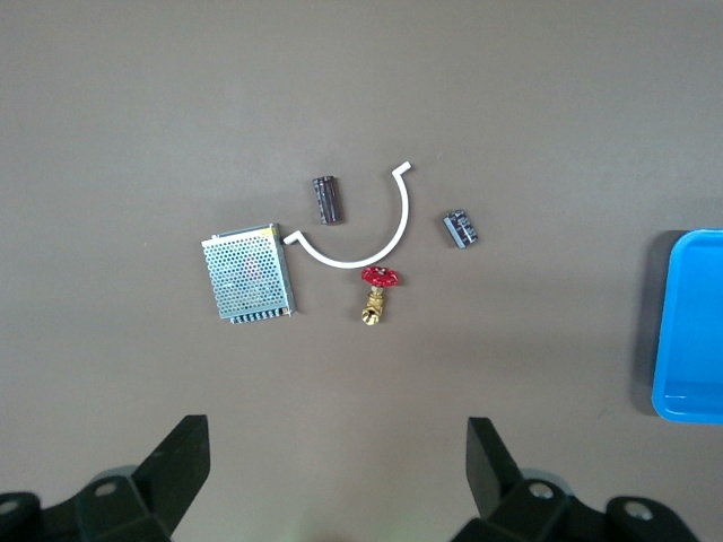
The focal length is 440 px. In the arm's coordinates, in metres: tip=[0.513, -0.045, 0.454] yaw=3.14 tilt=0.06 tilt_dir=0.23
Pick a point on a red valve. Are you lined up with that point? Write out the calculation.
Red valve: pixel (382, 277)
Going straight down, the gripper lands at: (375, 289)
Gap right in the image ≈ 0.011 m
Gap up in the image ≈ 0.018 m
Image right, in the arm's axes = (cos(yaw), sin(yaw)) = (cos(3.14), sin(3.14)) = (-1.000, 0.002)
Image up, in the arm's axes = (-sin(yaw), cos(yaw)) = (-0.002, -1.000)
Move = gap right × image right + gap up × image up = 0.011 × (-1.000, 0.002) + 0.018 × (-0.002, -1.000) = (-0.011, -0.018) m
Goal = tip + move = (0.513, -0.045) + (-0.011, -0.018) = (0.502, -0.063) m
Length of the move = √((-0.011)² + (-0.018)²) = 0.021 m
Lined up (within 0.02 m)? 0.021 ≥ 0.02, so no
